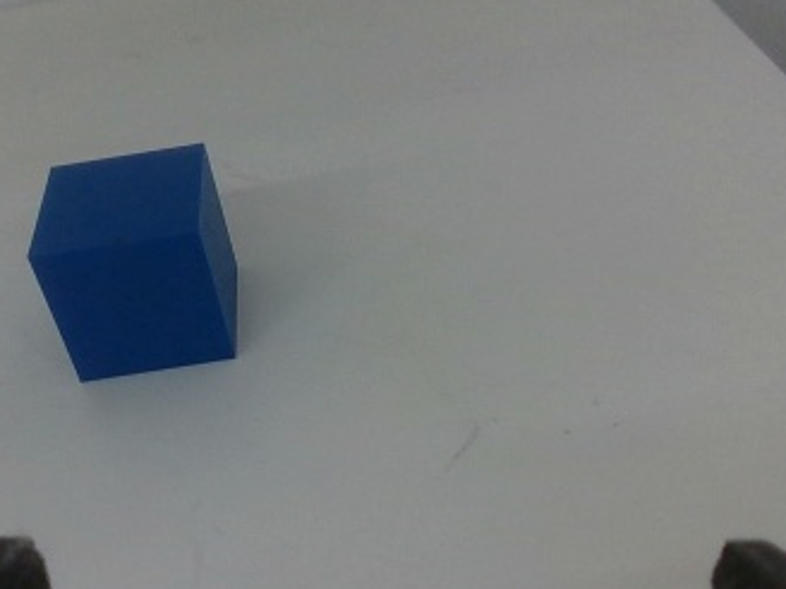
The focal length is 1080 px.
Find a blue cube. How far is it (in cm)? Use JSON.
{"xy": [135, 264], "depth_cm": 31.6}
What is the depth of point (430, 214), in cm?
39.1
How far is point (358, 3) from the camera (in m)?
0.544
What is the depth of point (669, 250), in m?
0.353
